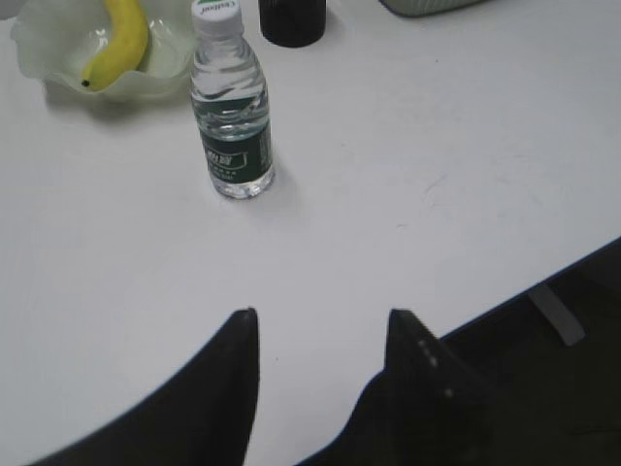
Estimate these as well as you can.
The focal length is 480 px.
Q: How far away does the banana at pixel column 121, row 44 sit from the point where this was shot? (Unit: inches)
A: about 19.8 in
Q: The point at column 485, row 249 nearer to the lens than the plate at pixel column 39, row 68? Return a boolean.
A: true
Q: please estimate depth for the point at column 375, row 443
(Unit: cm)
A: about 32.3 cm
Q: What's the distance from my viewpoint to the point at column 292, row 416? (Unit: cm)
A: about 33.1 cm
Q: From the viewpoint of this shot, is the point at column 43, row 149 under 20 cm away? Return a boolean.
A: false
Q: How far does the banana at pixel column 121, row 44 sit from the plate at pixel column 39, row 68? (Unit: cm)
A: about 8.3 cm
